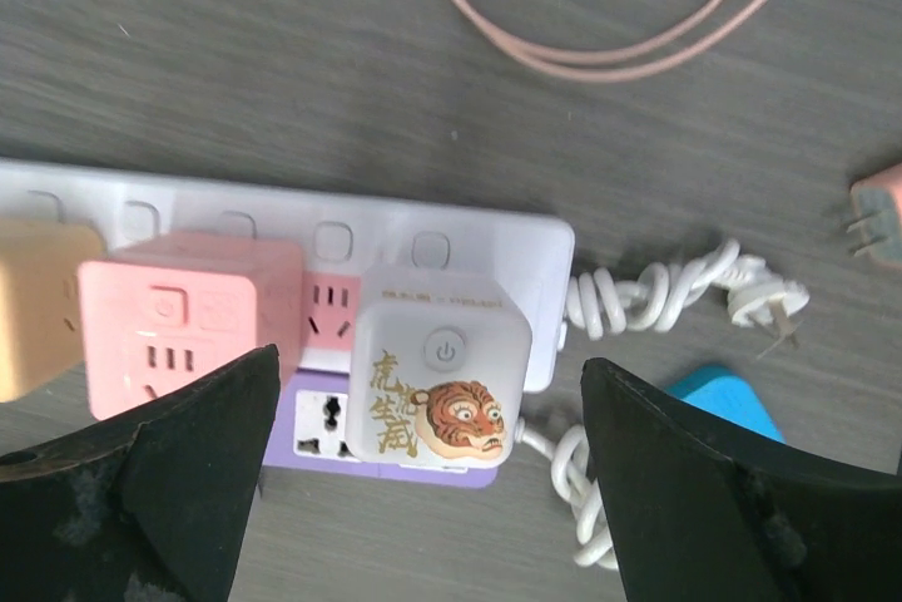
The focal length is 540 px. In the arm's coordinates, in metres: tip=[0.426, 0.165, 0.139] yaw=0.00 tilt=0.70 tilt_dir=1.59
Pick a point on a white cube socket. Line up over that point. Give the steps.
White cube socket: at (441, 326)
Going straight down, the gripper lands at: (430, 344)
Offset right in the picture ~ 0.003 m
Offset up in the picture ~ 0.004 m
Picture right, in the arm's axes = (cos(yaw), sin(yaw)) = (cos(0.00), sin(0.00)) = (1.000, 0.000)
Picture up, in the arm's axes = (-sin(yaw), cos(yaw)) = (0.000, 1.000)
Move = offset right * picture right + offset up * picture up = 0.003 * (1.000, 0.000) + 0.004 * (0.000, 1.000) = (0.003, 0.004) m
New position = tip + move = (0.426, 0.165) + (0.003, 0.004) = (0.429, 0.169) m
Length of the move = sqrt(0.003**2 + 0.004**2) = 0.005 m
Lined up before moving (within 0.02 m)? 0.005 < 0.02, so yes
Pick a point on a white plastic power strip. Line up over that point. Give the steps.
White plastic power strip: at (356, 232)
Going straight down, the gripper lands at: (430, 344)
Offset right in the picture ~ -0.034 m
Offset up in the picture ~ 0.031 m
Picture right, in the arm's axes = (cos(yaw), sin(yaw)) = (cos(0.00), sin(0.00)) = (1.000, 0.000)
Picture up, in the arm's axes = (-sin(yaw), cos(yaw)) = (0.000, 1.000)
Move = offset right * picture right + offset up * picture up = -0.034 * (1.000, 0.000) + 0.031 * (0.000, 1.000) = (-0.034, 0.031) m
New position = tip + move = (0.426, 0.165) + (-0.034, 0.031) = (0.392, 0.196) m
Length of the move = sqrt((-0.034)**2 + 0.031**2) = 0.046 m
Lined up before moving (within 0.02 m)? 0.046 >= 0.02, so no
